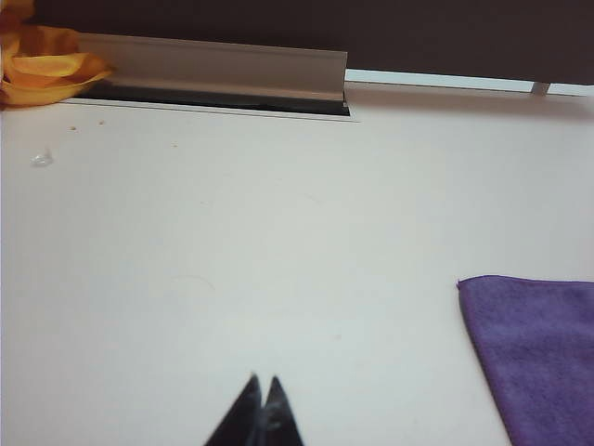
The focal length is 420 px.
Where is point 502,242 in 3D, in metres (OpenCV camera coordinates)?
(0.162, 0.015, 0.347)

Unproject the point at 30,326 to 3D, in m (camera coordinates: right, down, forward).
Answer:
(-0.162, 0.060, 0.249)

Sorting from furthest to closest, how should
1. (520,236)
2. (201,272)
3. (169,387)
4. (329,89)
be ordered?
(329,89) → (520,236) → (201,272) → (169,387)

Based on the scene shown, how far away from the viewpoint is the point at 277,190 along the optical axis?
15.35 inches

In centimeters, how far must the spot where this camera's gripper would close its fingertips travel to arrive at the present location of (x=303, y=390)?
14.3

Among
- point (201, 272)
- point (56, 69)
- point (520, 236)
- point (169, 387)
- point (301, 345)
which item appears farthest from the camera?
point (56, 69)

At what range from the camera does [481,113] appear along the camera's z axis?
1.905ft

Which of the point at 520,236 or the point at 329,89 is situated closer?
the point at 520,236

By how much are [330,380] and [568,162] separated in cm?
40.3

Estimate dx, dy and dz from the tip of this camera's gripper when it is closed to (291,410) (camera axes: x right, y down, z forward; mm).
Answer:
(2, 59, 125)

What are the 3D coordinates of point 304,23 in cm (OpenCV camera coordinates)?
(0.0, -27.3, 57.6)

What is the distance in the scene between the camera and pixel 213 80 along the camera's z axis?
0.60 m

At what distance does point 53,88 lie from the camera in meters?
0.51

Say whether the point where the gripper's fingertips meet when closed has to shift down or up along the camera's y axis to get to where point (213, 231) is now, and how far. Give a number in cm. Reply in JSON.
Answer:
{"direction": "up", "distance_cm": 3.2}

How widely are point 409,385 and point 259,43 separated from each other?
1.666ft

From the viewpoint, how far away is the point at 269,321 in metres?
0.26

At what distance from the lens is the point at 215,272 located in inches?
11.68

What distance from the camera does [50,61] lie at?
524 mm

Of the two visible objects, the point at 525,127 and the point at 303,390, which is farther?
the point at 525,127

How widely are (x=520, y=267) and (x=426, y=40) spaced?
0.40 meters

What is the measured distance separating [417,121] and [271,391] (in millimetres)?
421

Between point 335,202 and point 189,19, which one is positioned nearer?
point 335,202

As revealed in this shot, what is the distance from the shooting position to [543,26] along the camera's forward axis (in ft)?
1.91

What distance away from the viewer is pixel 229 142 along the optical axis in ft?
1.52

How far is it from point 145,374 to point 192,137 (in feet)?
0.97

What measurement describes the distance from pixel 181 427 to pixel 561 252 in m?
0.31

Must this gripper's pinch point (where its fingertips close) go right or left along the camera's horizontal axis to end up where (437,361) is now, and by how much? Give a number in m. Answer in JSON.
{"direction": "right", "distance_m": 0.087}
